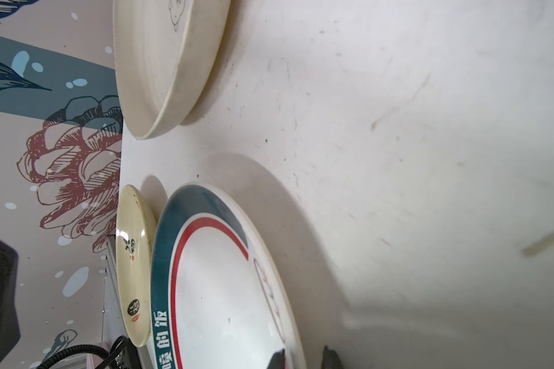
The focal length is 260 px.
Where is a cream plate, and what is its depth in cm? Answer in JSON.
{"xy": [136, 263], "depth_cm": 30.7}
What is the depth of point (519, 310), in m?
0.057
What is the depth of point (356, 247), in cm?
8.6
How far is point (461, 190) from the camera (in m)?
0.063
